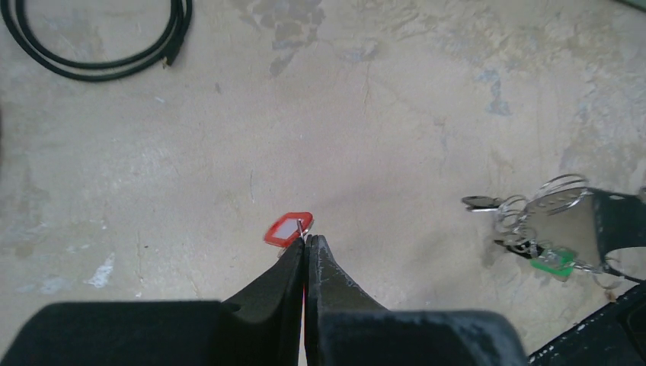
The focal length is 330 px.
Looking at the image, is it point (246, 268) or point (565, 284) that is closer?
point (246, 268)

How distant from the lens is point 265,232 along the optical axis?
0.301m

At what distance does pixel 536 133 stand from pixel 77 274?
0.476 metres

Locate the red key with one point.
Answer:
(289, 229)

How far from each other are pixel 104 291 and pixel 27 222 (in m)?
0.085

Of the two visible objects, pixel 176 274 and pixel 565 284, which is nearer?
pixel 176 274

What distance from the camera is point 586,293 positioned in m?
0.354

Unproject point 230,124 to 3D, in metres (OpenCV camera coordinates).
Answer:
(-0.092, -0.058, 0.309)

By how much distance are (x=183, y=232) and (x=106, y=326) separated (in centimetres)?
27.8

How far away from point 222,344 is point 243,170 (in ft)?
0.910

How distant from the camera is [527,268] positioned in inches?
13.57

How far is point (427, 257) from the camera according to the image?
0.326 m

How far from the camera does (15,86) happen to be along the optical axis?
0.281 metres

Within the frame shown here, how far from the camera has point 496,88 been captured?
1.207 feet

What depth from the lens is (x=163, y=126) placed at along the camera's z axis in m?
0.298

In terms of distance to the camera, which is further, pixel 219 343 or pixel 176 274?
pixel 176 274

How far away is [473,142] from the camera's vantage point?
13.91 inches

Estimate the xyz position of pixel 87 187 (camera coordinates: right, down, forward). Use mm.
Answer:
(-208, 2, 280)
